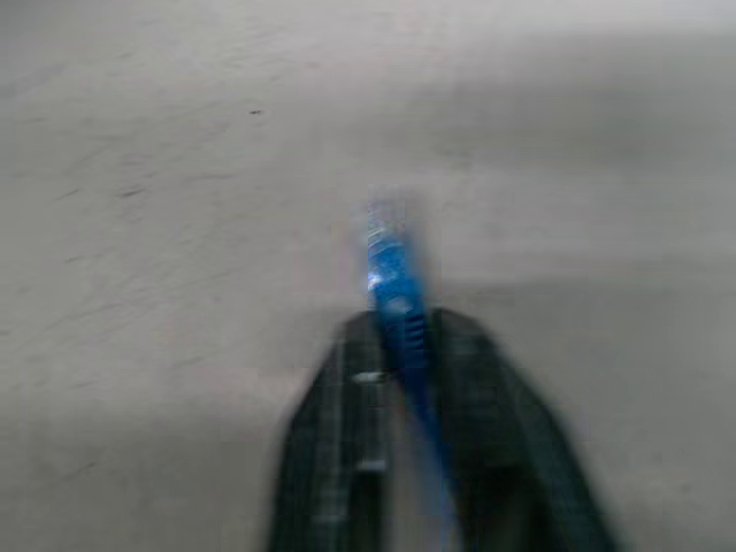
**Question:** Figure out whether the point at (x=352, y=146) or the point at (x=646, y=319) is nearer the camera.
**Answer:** the point at (x=646, y=319)

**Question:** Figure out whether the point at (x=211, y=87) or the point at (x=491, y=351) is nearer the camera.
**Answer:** the point at (x=491, y=351)

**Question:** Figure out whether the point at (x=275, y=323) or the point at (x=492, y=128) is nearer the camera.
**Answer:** the point at (x=275, y=323)

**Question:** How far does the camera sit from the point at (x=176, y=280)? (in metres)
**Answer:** 0.106 m

